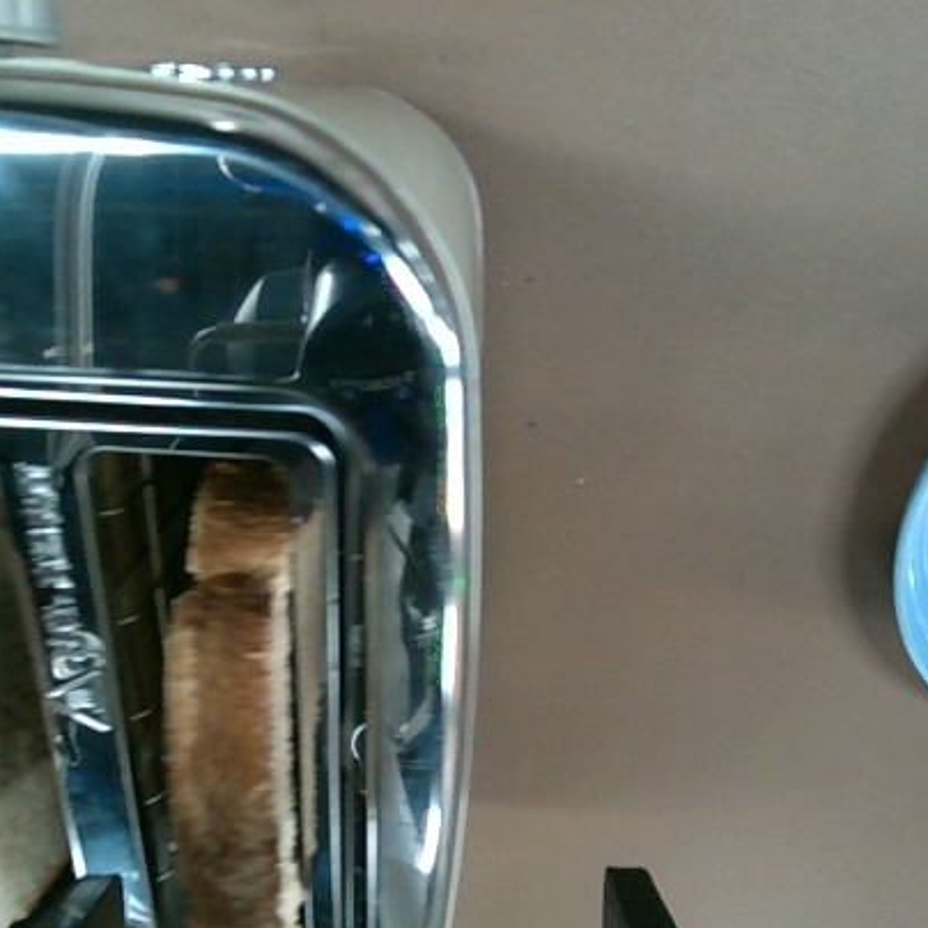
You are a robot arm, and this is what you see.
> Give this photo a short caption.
Bread in a shiny toaster, seen from above
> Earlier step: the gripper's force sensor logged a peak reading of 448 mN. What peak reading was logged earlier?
448 mN
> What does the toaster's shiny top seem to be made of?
Polished metal, likely chrome or steel
> gripper cam: up or down to line up with the toaster at column 419, row 276? Answer in a sentence.
Camera frame says up.
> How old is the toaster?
Can't tell from the photo
